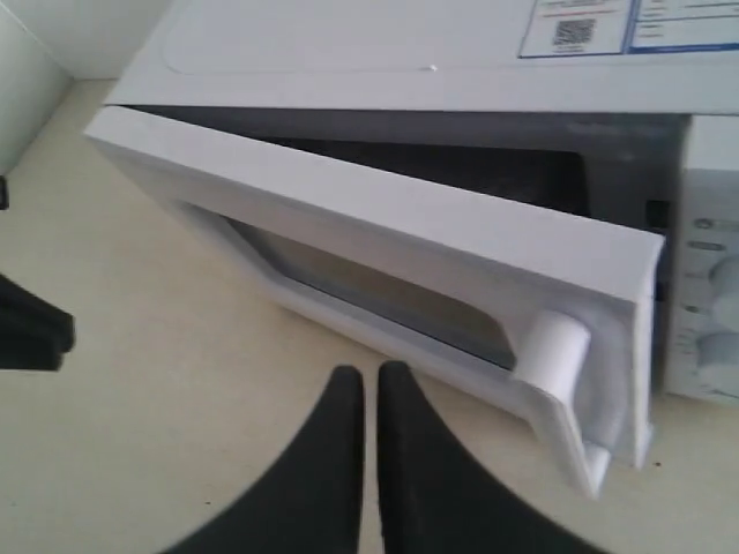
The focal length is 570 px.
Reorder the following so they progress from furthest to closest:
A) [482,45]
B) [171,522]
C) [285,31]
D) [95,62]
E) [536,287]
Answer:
[95,62] → [171,522] → [285,31] → [482,45] → [536,287]

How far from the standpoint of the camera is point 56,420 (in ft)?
2.023

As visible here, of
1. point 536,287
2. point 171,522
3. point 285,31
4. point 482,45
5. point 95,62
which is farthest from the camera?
point 95,62

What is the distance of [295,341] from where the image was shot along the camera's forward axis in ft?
1.826

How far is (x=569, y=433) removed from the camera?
0.233m

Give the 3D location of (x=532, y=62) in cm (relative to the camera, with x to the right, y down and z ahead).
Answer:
(7.7, -8.9, 26.8)

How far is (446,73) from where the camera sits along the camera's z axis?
287 mm

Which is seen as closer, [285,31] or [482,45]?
[482,45]

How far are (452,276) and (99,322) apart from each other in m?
0.557

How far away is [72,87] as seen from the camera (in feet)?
3.315

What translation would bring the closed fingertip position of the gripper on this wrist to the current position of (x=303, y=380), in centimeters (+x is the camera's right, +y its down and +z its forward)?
(-6.2, 8.4, 40.9)

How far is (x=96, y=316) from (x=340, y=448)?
68.0cm

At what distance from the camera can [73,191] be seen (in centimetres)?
85.0

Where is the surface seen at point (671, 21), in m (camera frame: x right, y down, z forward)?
(0.132, -0.101, 0.249)

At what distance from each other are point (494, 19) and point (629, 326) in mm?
175

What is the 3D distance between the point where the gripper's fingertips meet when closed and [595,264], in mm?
112

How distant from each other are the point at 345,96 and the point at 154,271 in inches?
18.38

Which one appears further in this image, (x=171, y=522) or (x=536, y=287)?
(x=171, y=522)

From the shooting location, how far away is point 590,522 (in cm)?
38.7

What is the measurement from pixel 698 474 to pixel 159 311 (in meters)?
0.534

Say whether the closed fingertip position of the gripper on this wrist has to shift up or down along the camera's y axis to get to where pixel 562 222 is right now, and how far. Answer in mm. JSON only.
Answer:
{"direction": "up", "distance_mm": 45}

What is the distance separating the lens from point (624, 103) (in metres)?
0.236

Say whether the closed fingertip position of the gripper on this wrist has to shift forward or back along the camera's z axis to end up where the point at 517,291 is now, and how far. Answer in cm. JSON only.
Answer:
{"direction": "forward", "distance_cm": 10.4}

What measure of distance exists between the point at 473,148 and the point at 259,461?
0.350m

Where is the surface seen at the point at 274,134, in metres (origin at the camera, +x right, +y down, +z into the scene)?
(-0.058, -0.073, 0.351)

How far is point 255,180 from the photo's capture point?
29.5 cm

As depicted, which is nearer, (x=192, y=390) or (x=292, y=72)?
(x=292, y=72)
